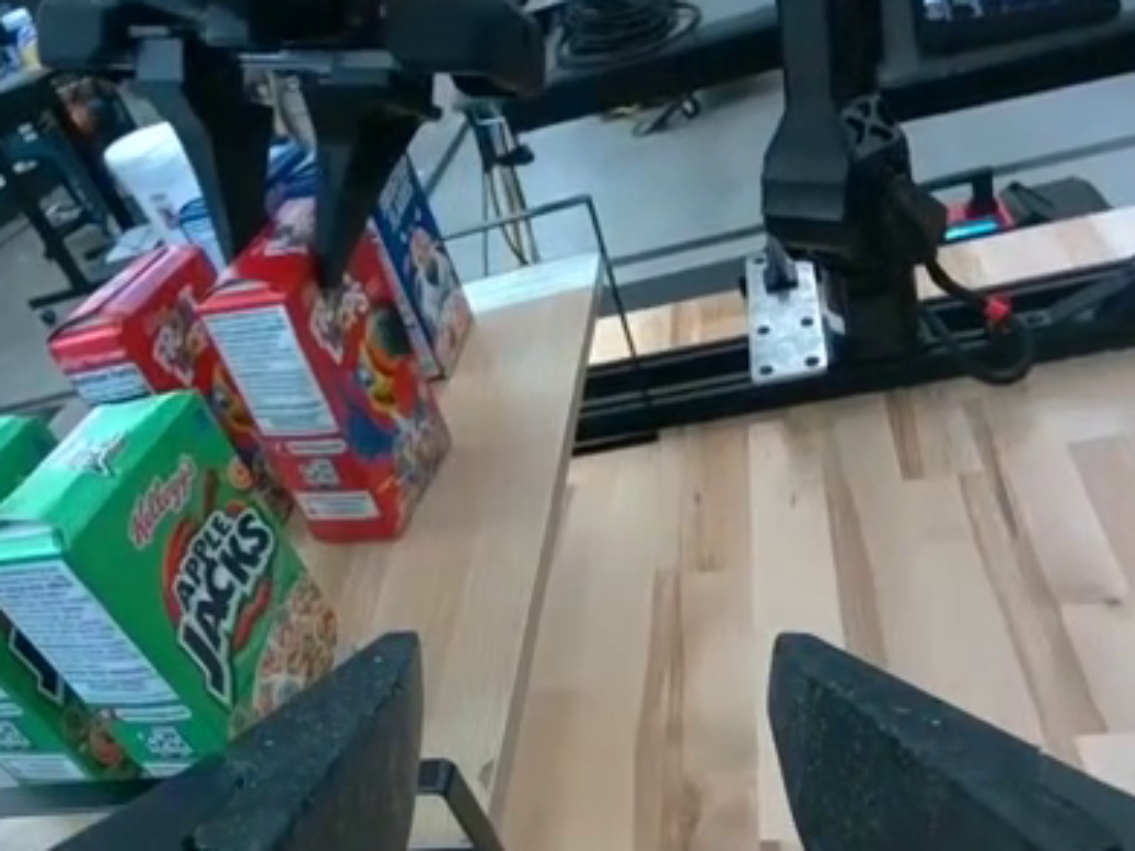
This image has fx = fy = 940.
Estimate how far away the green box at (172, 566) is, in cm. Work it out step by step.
Real span ≈ 7.7 cm
Endpoints: (49, 654), (260, 504)
Span in the image = sqrt((260 - 49)^2 + (654 - 504)^2) = 259 px
Distance from the camera = focal length * real span / span in the image = 940 * 7.7 / 259 = 27.9 cm
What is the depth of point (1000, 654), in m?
0.435
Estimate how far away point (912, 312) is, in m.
0.596
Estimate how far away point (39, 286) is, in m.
4.754
